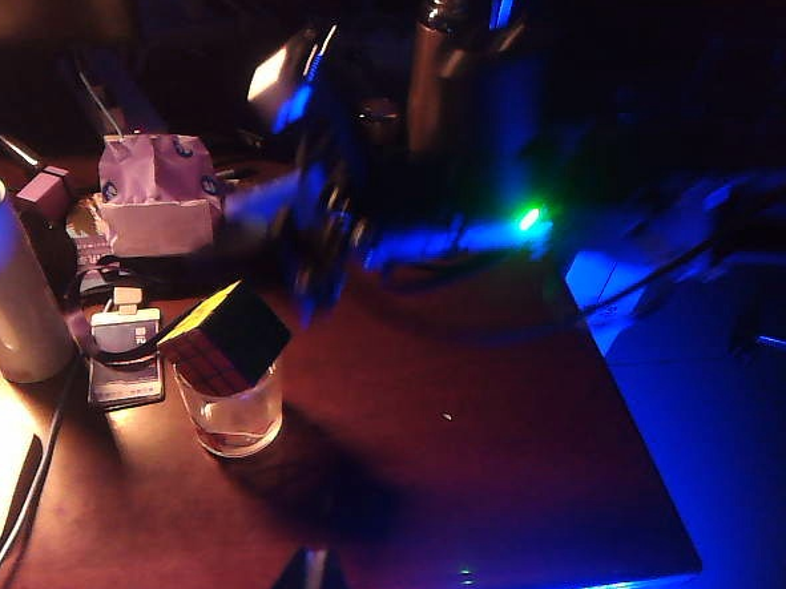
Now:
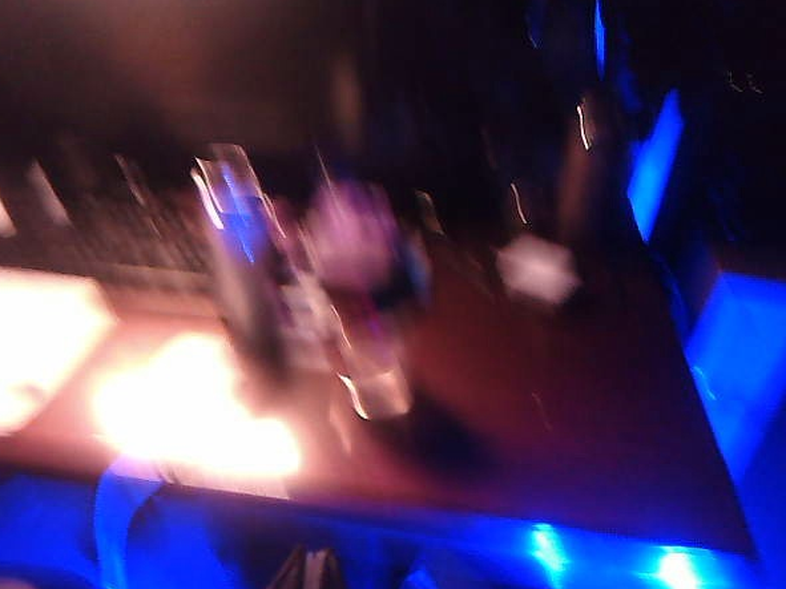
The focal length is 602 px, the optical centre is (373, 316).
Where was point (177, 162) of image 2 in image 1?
out of view
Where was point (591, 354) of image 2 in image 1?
[486, 330]
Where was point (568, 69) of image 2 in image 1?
out of view
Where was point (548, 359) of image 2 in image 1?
[443, 348]
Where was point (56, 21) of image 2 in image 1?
out of view
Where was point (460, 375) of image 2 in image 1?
[351, 397]
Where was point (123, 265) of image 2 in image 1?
out of view
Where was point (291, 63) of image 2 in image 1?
out of view
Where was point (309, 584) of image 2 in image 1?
on the gripper
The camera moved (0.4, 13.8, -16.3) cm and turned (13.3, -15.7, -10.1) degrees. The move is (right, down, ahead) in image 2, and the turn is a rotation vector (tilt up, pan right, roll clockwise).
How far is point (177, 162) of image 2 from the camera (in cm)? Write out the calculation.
Same point in image 1: out of view, so can't triangulate
Depth by eye: about 101.2 cm
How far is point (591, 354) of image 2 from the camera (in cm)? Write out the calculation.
Same point in image 1: (486, 330)
Lens distortion: small
With the camera's turn undone = (486, 330) rotated by (-13.3, 15.7, 10.1) degrees = (661, 521)
Shift in y = 521 - 354 = 167 px
Pixels from centre = 521 - 316 = 205 px
Depth = (focal length * move down - pixels from centre * move ahead) / shift = (602 * 13.8 - 205 * (-16.3)) / 167 = (8307.6 - (-3341.5)) / 167 = 11649.1 / 167 = 69.8 cm
